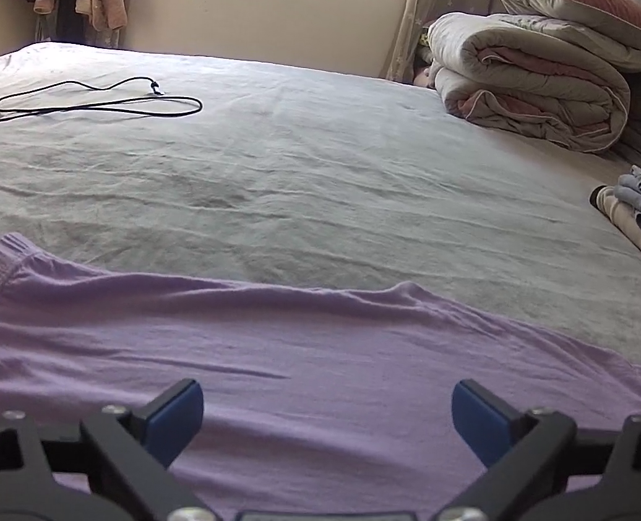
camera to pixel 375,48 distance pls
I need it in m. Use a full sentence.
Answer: Looking through the camera, pixel 375,48 is about 2.351 metres away.
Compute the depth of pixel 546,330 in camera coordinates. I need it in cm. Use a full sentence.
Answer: Along the camera's viewing axis, pixel 546,330 is 27.1 centimetres out.
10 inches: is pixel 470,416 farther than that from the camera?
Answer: no
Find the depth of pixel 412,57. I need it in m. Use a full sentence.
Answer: The distance from the camera to pixel 412,57 is 2.225 metres.
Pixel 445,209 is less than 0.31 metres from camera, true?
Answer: no
